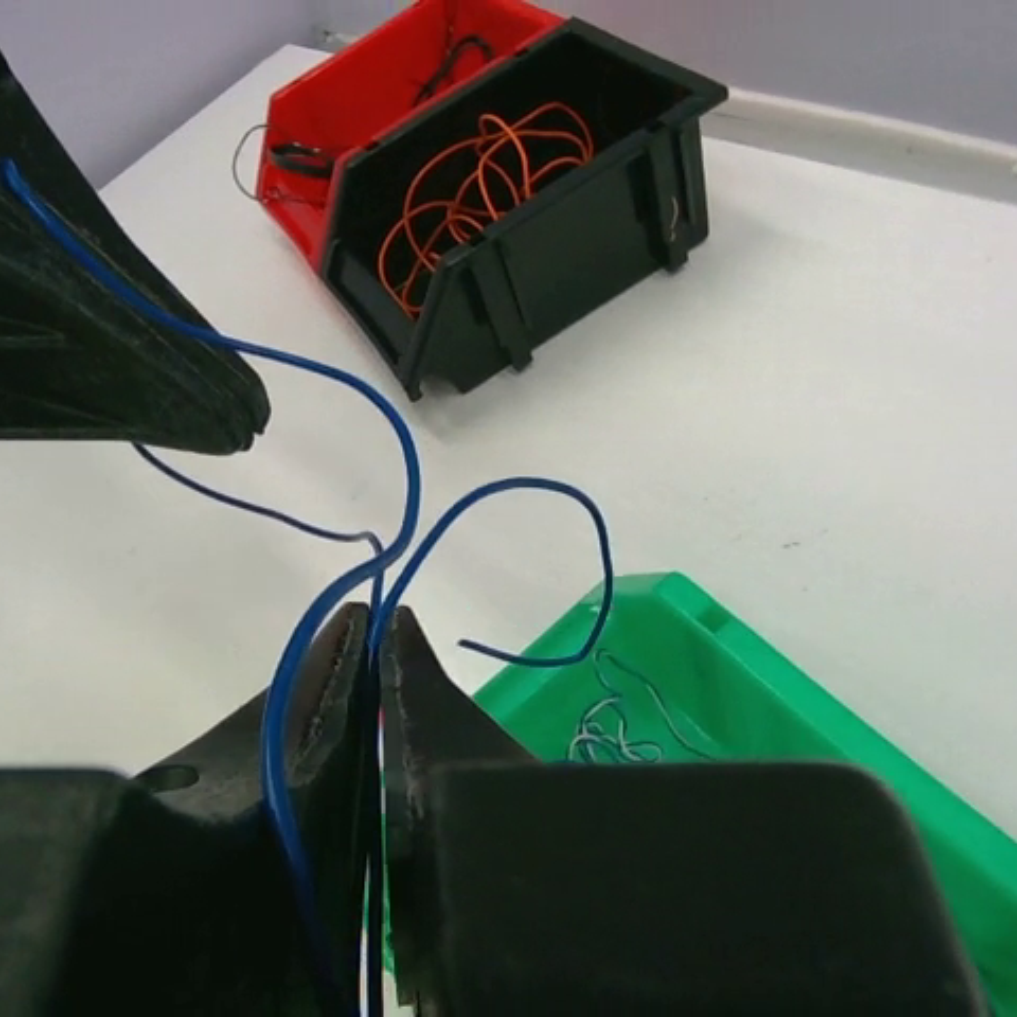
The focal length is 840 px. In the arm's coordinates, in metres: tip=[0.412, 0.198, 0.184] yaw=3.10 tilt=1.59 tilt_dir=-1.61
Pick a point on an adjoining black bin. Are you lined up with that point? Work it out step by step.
Adjoining black bin: at (626, 217)
Spot straight below the gripper: (559, 889)
Offset right in the image ≈ 0.074 m
Offset up in the image ≈ 0.259 m
Image right, in the arm's axes = (cos(yaw), sin(yaw)) = (cos(3.10), sin(3.10)) = (-0.999, 0.042)
Image up, in the arm's axes = (-sin(yaw), cos(yaw)) = (-0.042, -0.999)
Move = offset right × image right + offset up × image up = 0.074 × (-0.999, 0.042) + 0.259 × (-0.042, -0.999) = (-0.085, -0.256) m
New position = tip + move = (0.412, 0.198) + (-0.085, -0.256) = (0.327, -0.058) m
Length of the move = √((-0.085)² + (-0.256)²) = 0.270 m
Lined up (within 0.02 m)? 0.270 ≥ 0.02, so no
